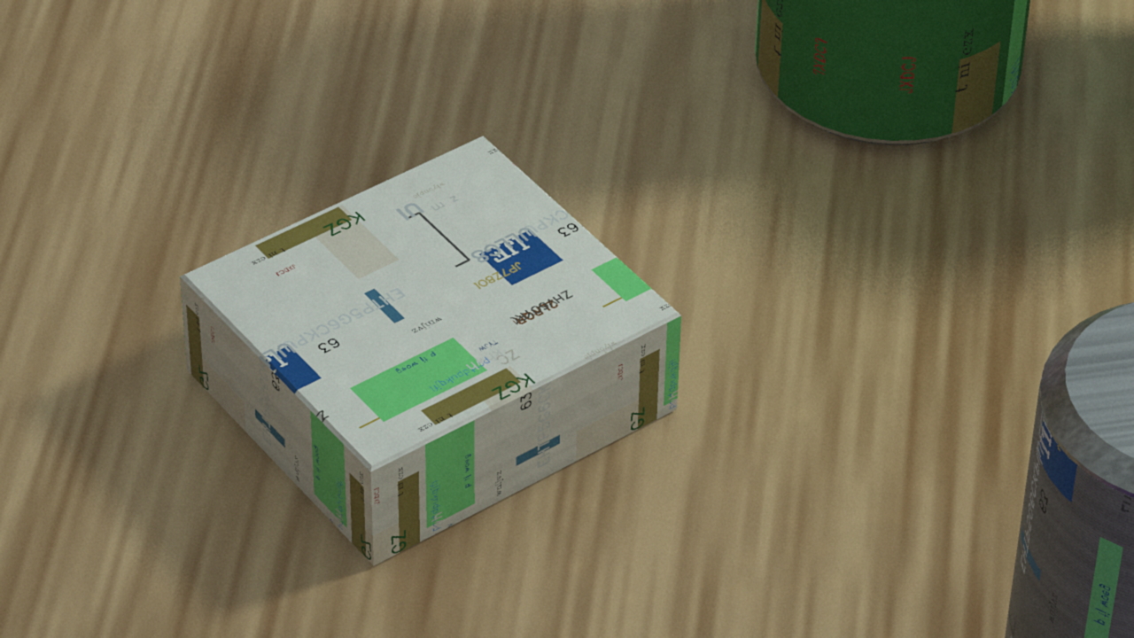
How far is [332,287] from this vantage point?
0.838 meters

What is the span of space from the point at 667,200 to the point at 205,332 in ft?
0.415

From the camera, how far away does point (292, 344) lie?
0.825 metres

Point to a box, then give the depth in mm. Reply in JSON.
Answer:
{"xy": [430, 346], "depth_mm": 825}

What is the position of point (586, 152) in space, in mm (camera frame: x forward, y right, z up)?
(919, 5, 40)

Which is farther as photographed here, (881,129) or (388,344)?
(881,129)

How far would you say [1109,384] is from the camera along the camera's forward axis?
67.0cm

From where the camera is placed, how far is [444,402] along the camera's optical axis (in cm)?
81.2

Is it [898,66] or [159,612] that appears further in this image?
[898,66]

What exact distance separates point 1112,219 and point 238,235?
0.681ft

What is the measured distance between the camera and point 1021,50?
3.031 feet

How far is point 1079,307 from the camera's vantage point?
88.1cm

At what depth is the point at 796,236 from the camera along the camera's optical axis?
2.947ft

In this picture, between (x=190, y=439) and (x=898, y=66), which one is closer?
(x=190, y=439)

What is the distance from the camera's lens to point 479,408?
2.661ft

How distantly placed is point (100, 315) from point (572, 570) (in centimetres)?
13.4

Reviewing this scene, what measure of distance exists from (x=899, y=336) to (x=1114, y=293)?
53mm

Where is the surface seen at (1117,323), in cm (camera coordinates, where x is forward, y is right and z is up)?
(68.1, 9.9, -0.1)
